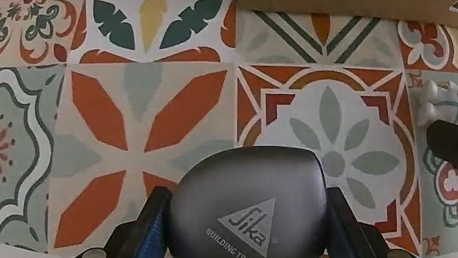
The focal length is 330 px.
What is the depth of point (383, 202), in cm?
14.3
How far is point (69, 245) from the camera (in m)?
0.133
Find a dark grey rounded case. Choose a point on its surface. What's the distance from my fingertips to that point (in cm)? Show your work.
Where the fingertips would meet: pixel (245, 197), depth ≈ 13.1 cm
Dark grey rounded case: pixel (246, 226), depth ≈ 9.7 cm
Ahead = object depth − fingertip depth = 9.7 − 13.1 = -3.4 cm
Right of the fingertips ≈ 0.0 cm
Down from the fingertips ≈ 0.0 cm
Straight-line distance = √(ahead² + right² + down²) = √((-3.4)² + 0.0² + 0.0²) = 3.4 cm
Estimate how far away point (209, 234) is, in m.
0.096
